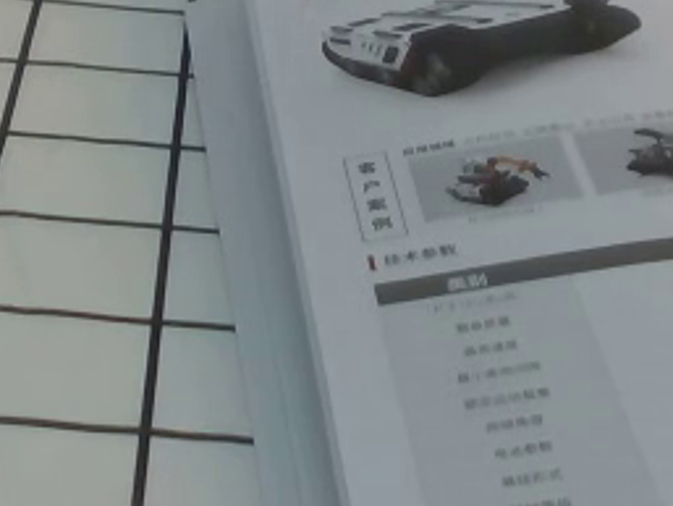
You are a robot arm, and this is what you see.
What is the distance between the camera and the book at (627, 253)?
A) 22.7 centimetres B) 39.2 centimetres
B

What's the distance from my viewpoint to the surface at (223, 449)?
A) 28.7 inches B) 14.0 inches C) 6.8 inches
B

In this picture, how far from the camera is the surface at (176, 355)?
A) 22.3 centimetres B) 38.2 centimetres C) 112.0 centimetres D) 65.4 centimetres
B

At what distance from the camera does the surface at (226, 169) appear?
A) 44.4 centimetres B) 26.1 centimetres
A

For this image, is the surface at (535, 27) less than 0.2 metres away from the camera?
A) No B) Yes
A

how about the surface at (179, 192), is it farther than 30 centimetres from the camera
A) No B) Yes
B

